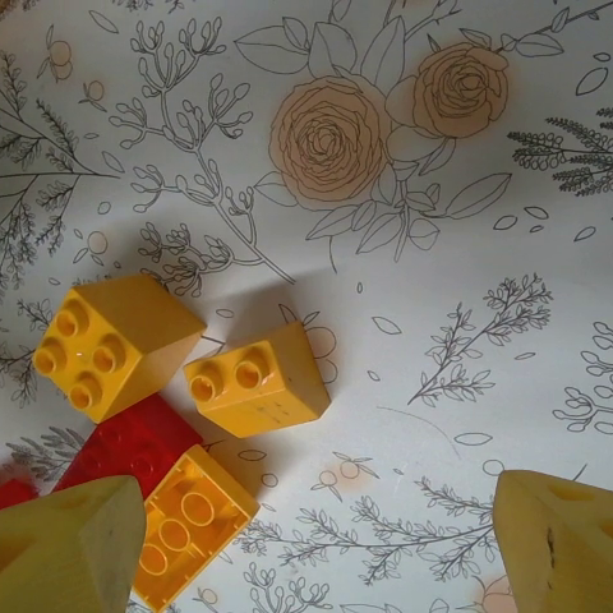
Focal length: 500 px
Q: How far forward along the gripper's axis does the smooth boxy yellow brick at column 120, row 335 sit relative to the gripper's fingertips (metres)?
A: Still 0.061 m.
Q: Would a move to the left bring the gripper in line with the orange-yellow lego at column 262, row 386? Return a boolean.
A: True
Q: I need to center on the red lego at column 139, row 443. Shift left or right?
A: Should be left.
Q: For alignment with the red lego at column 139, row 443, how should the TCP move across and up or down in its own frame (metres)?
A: Move the gripper 0.061 m left and 0.046 m down.
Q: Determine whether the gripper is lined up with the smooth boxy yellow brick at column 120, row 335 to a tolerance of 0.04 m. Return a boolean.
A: False
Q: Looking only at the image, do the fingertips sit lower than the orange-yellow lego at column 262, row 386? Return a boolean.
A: True.
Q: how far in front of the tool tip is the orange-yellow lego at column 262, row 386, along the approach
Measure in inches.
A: About 2.1 in.
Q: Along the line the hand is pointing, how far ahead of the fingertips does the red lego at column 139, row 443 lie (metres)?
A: Roughly 0.068 m.
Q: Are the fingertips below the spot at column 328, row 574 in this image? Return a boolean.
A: False.
